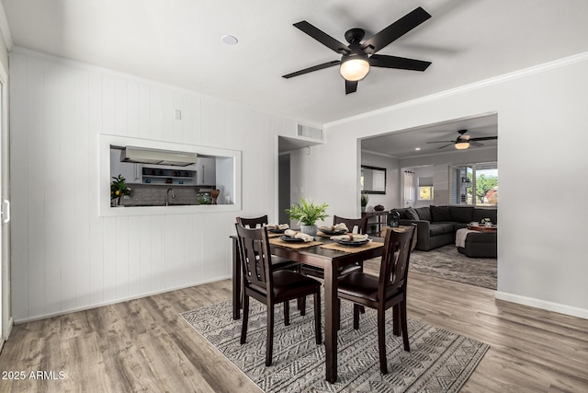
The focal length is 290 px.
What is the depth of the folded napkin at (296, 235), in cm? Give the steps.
Edges: (283, 233), (313, 240)
Physical size ≈ 24.4 cm
Size in the image = sqrt((313 - 283)^2 + (240 - 233)^2) = 31 px
Depth = focal length * physical size / size in the image = 290 * 24.4 / 31 = 228.3 cm
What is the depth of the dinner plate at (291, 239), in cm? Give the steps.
Edges: (278, 237), (304, 242)
Physical size ≈ 20.6 cm
Size in the image = sqrt((304 - 278)^2 + (242 - 237)^2) = 26 px
Depth = focal length * physical size / size in the image = 290 * 20.6 / 26 = 229.8 cm
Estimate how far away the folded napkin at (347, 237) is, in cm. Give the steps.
Edges: (330, 236), (368, 237)
Physical size ≈ 29.1 cm
Size in the image = sqrt((368 - 330)^2 + (237 - 236)^2) = 38 px
Depth = focal length * physical size / size in the image = 290 * 29.1 / 38 = 222.1 cm
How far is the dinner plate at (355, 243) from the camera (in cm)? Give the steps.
Edges: (336, 242), (370, 240)
Physical size ≈ 25.5 cm
Size in the image = sqrt((370 - 336)^2 + (242 - 240)^2) = 34 px
Depth = focal length * physical size / size in the image = 290 * 25.5 / 34 = 217.5 cm
